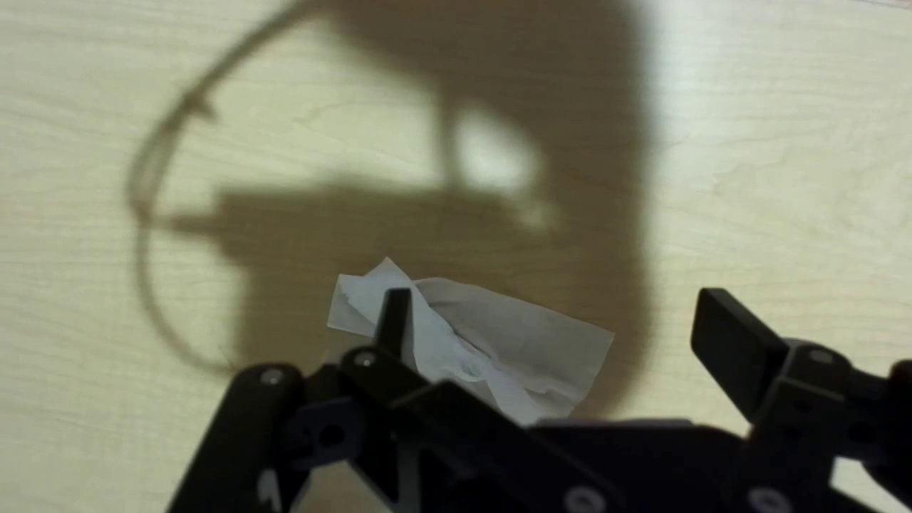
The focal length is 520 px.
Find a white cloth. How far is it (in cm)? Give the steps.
Location: (492, 343)
Opposite edges: (334, 294), (590, 386)
Size in pixels = sqrt((590 - 334)**2 + (386 - 294)**2) = 272 px
Actual size ~ 16.7 cm
Depth = focal length * actual size / size in pixels = 520 * 16.7 / 272 = 31.9 cm
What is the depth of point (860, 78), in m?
0.287
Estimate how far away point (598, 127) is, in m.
0.292
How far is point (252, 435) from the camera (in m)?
0.091
